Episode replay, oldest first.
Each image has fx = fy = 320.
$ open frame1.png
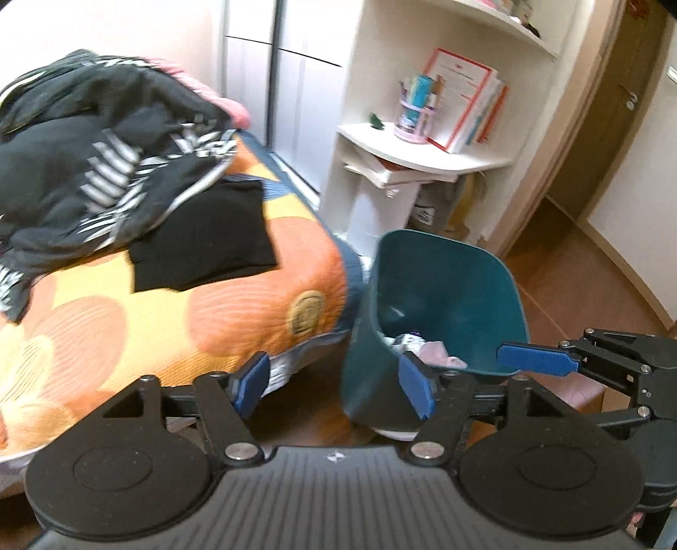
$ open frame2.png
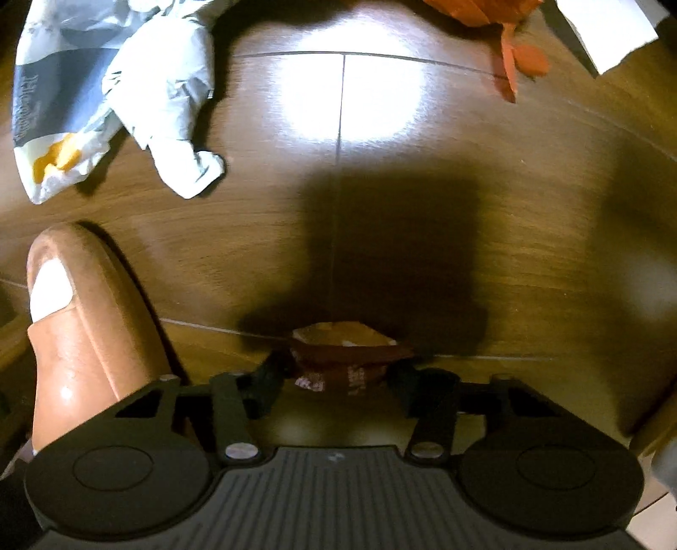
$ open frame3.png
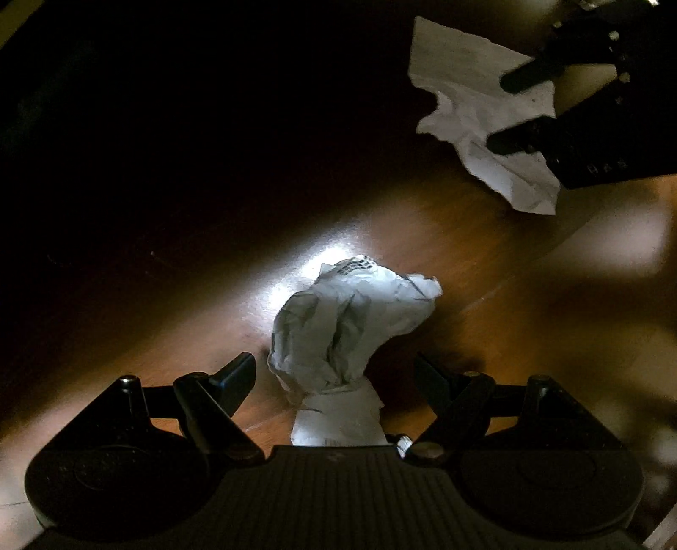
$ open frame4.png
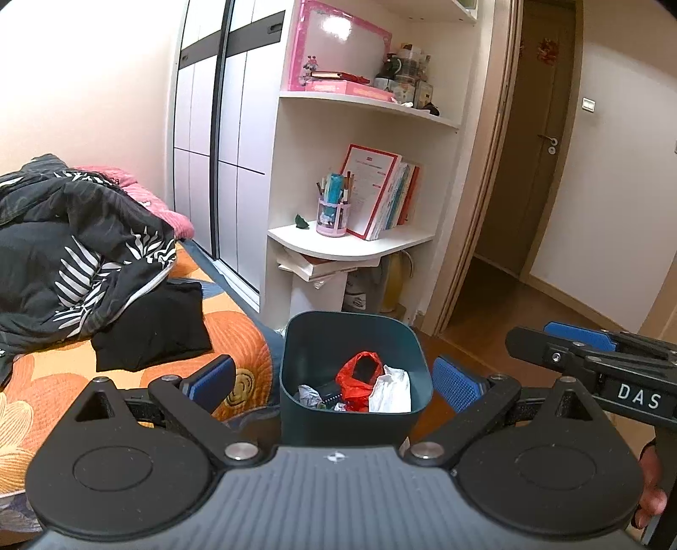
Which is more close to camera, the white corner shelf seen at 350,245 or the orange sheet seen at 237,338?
the orange sheet
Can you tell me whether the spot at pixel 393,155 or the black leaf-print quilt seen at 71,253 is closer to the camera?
the black leaf-print quilt seen at 71,253
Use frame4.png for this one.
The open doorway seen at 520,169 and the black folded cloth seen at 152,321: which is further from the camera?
the open doorway
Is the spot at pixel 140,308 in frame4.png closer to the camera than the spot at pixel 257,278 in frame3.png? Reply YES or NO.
NO
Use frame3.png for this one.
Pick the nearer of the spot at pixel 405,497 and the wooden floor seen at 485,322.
the spot at pixel 405,497
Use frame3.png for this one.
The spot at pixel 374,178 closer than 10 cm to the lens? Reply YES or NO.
NO
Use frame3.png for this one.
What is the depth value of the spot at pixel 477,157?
17.5 cm
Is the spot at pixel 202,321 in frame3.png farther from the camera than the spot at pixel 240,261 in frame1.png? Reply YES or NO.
NO
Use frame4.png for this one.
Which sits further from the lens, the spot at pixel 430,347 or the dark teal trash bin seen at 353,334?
the spot at pixel 430,347
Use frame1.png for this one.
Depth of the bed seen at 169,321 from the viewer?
37.2 cm
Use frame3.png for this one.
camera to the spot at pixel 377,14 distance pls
17.9 cm
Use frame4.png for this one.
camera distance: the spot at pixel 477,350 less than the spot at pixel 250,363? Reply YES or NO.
NO
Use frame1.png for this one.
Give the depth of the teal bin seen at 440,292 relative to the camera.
54.7 cm
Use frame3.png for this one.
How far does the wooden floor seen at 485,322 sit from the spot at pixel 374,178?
11.3 cm
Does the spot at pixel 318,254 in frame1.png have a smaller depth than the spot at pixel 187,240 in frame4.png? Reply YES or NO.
YES
